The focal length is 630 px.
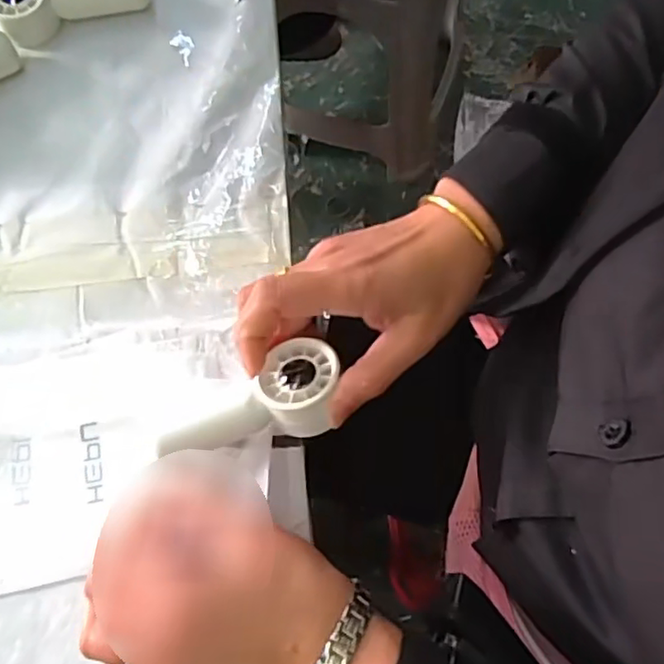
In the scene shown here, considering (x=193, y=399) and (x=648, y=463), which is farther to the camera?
(x=193, y=399)

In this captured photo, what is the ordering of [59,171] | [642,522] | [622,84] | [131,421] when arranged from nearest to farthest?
[642,522]
[622,84]
[131,421]
[59,171]

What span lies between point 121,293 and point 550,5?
1292mm

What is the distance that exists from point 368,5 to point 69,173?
58.7 centimetres

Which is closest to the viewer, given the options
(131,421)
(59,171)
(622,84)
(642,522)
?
(642,522)

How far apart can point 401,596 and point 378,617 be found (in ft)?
2.611

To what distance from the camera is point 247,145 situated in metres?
0.434

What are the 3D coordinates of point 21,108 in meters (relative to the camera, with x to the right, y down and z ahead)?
(-0.216, -0.158, 0.442)

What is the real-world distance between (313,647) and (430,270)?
0.188 m

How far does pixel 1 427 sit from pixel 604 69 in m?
0.411

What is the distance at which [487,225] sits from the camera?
0.345m

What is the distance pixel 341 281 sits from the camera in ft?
1.027

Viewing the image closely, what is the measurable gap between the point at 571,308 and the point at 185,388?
236mm

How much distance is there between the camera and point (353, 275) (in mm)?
314

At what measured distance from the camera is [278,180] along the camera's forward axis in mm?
430

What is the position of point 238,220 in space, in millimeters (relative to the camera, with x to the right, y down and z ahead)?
(-62, -76, 424)

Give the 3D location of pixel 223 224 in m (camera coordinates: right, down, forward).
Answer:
(-0.073, -0.073, 0.423)

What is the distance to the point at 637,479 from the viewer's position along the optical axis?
20.4cm

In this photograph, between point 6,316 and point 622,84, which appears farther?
point 6,316

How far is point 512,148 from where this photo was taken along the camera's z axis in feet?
1.134

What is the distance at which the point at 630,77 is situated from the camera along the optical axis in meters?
0.339

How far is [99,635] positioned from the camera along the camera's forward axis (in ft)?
1.060

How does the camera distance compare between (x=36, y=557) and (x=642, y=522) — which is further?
(x=36, y=557)
